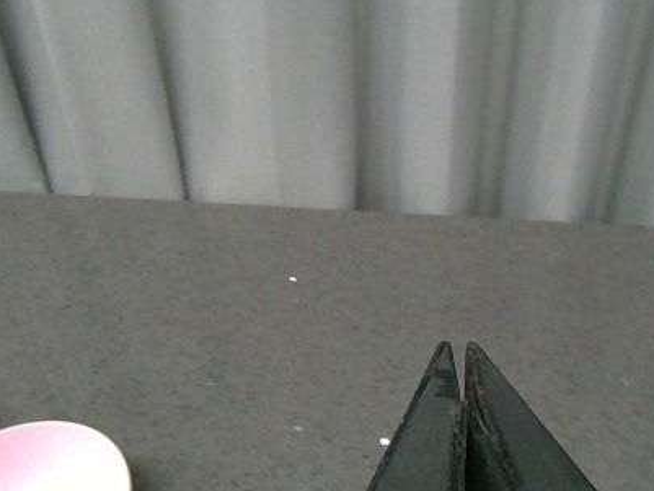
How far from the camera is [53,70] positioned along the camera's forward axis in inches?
23.53

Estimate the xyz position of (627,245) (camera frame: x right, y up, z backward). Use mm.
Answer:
(281, 0, -585)

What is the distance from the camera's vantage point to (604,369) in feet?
1.514

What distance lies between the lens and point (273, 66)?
0.571 meters

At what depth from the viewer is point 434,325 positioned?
51.0 centimetres

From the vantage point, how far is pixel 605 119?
0.583m

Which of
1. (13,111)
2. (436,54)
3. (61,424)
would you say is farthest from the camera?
(13,111)

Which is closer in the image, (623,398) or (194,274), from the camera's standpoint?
(623,398)

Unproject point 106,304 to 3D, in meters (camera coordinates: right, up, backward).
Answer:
(-0.179, -0.048, -0.554)

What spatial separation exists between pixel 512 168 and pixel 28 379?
0.458 metres

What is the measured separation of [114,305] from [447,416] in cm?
50.7

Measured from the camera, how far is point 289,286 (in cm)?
56.0

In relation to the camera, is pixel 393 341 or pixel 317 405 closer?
pixel 317 405

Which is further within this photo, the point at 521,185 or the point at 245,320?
the point at 521,185

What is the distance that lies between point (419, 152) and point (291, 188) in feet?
0.436

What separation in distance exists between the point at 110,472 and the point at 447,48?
1.343 ft

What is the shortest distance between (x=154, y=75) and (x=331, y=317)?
0.280 metres

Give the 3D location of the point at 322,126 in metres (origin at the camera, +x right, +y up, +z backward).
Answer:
(-0.004, 0.112, -0.608)

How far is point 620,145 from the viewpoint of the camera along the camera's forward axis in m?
0.610

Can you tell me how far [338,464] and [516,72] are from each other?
380 mm

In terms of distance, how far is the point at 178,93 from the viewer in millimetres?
622

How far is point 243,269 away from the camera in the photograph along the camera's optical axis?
58.0cm

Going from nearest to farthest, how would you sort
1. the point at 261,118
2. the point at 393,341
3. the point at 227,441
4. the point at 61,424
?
the point at 61,424 < the point at 227,441 < the point at 393,341 < the point at 261,118
